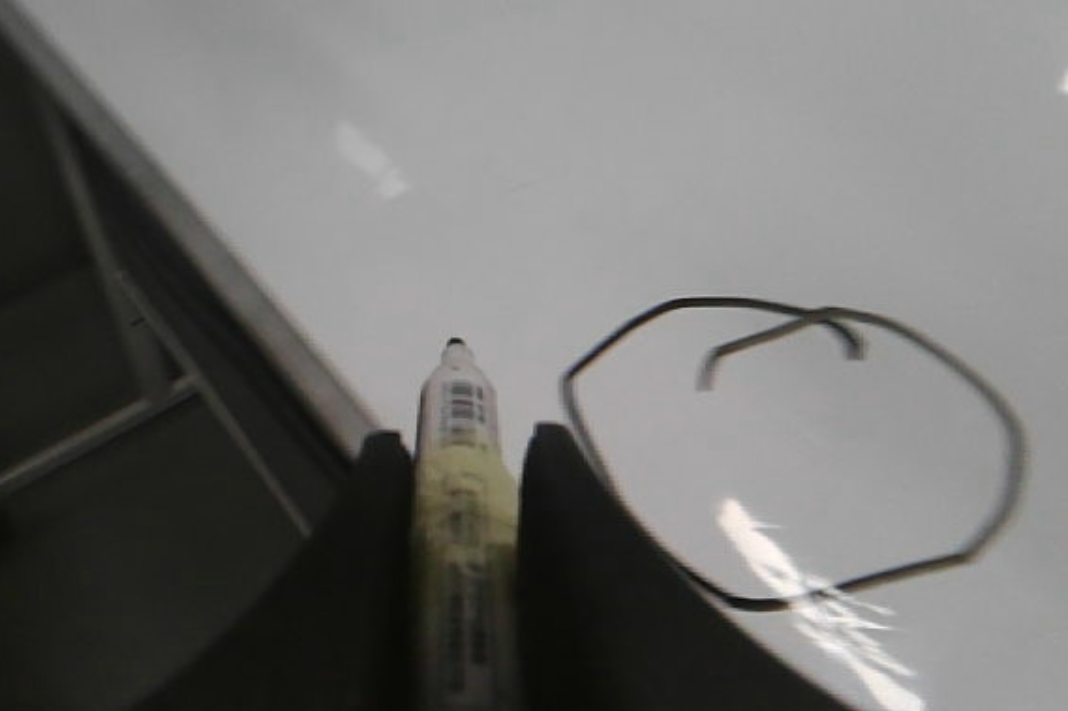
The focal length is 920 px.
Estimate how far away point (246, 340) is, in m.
0.456
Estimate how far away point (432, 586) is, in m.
0.087
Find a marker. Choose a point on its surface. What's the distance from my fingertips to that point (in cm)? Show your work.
Where the fingertips would meet: at (480, 500), depth ≈ 11.7 cm
Marker: at (464, 496), depth ≈ 9.6 cm
Ahead = object depth - fingertip depth = 9.6 - 11.7 = -2.1 cm
Right of the fingertips ≈ -0.2 cm
Down from the fingertips ≈ -0.6 cm
Total distance = sqrt(ahead^2 + right^2 + down^2) = sqrt((-2.1)^2 + (-0.2)^2 + (-0.6)^2) = 2.2 cm
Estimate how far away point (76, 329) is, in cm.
144.5
